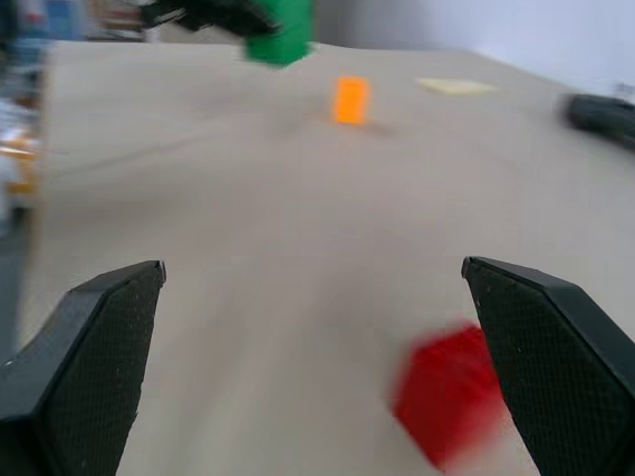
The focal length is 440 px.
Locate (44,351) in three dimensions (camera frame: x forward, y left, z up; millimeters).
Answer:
(60, 39, -16)

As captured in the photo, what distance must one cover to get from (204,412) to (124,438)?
0.318 ft

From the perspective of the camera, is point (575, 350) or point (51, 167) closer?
point (575, 350)

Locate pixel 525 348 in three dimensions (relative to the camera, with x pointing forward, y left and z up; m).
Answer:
(0.080, -0.037, -0.020)

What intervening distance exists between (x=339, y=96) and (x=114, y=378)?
418 mm

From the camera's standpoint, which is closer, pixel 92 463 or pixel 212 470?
pixel 92 463

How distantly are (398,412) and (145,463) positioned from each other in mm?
95

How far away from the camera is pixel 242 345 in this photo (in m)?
0.195

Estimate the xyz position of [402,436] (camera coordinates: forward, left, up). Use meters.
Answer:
(0.170, -0.033, -0.076)

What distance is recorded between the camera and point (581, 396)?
0.217 ft

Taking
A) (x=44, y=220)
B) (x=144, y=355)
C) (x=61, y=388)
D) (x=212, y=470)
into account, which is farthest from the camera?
(x=44, y=220)

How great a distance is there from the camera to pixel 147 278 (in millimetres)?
90

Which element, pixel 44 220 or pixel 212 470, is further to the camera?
pixel 44 220

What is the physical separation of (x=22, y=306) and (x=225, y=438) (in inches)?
4.60

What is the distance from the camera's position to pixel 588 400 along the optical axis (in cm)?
6.5

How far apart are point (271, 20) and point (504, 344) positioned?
0.308 meters

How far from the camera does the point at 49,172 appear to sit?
299 millimetres

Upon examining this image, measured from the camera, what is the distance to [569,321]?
0.230 feet

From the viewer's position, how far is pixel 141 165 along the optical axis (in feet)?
1.065

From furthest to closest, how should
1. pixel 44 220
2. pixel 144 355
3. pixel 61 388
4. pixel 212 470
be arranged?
pixel 44 220 > pixel 212 470 > pixel 144 355 > pixel 61 388

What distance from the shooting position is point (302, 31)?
0.355 metres

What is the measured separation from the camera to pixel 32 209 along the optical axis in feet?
0.857

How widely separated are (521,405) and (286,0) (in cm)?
33.2
